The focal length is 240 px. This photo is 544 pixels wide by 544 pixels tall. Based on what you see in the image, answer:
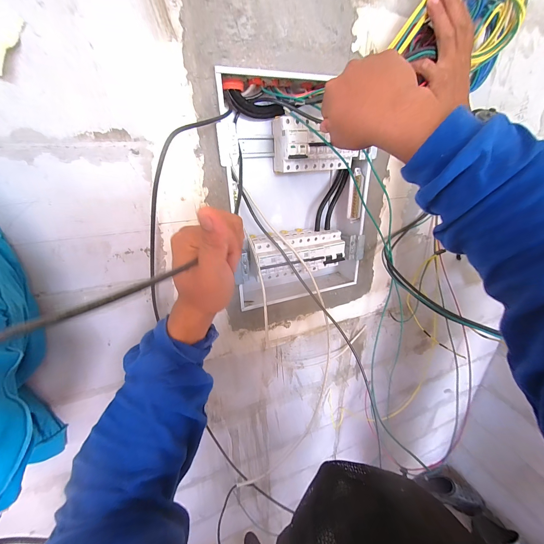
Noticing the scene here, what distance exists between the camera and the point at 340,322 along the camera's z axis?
613 mm

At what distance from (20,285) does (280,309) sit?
414mm

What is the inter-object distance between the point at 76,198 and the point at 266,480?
0.970 m

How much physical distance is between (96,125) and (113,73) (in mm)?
66

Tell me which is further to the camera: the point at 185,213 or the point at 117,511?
the point at 185,213

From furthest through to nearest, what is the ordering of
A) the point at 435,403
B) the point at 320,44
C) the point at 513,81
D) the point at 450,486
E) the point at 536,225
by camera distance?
the point at 450,486 > the point at 435,403 > the point at 513,81 > the point at 320,44 > the point at 536,225

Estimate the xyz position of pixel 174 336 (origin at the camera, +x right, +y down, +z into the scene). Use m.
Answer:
(-0.101, 0.067, 0.248)

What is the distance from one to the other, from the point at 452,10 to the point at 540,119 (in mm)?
440

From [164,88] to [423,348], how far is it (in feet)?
3.075

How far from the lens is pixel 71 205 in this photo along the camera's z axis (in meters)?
0.331

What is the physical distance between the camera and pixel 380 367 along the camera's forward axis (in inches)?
28.49

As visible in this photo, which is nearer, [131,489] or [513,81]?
[131,489]

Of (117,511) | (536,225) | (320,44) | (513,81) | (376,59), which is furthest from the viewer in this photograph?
(513,81)

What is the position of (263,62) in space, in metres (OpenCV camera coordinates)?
(-0.013, -0.303, 0.345)

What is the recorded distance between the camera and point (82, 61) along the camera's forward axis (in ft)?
0.928

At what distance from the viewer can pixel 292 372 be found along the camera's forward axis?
2.037 ft

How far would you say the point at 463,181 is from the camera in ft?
0.709

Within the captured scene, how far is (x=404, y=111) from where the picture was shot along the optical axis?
0.228 m

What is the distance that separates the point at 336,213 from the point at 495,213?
366mm

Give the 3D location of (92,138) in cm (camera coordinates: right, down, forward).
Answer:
(-23.5, -17.4, 31.2)

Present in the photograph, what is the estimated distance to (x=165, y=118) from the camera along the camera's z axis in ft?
1.085

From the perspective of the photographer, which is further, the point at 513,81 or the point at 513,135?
the point at 513,81

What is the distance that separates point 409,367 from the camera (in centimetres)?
79.5
